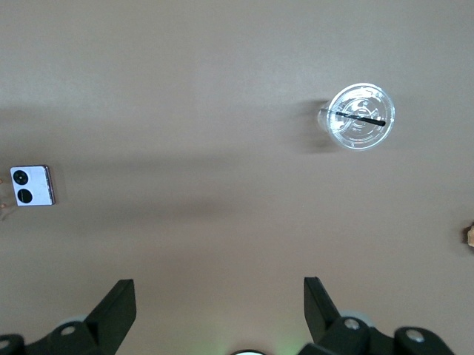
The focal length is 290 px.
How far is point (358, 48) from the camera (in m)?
0.53
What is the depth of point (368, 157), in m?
0.57
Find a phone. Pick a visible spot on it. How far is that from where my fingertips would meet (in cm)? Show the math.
Where the fingertips would meet: at (219, 282), depth ≈ 16.4 cm
Phone: at (32, 179), depth ≈ 58.5 cm
Forward = object depth - fingertip depth = 58.5 - 16.4 = 42.1 cm
Right of the fingertips ≈ -41.5 cm
Down from the fingertips ≈ -5.8 cm
Distance = sqrt(forward^2 + right^2 + down^2) = sqrt(42.1^2 + (-41.5)^2 + (-5.8)^2) = 59.4 cm
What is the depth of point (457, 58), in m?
0.52
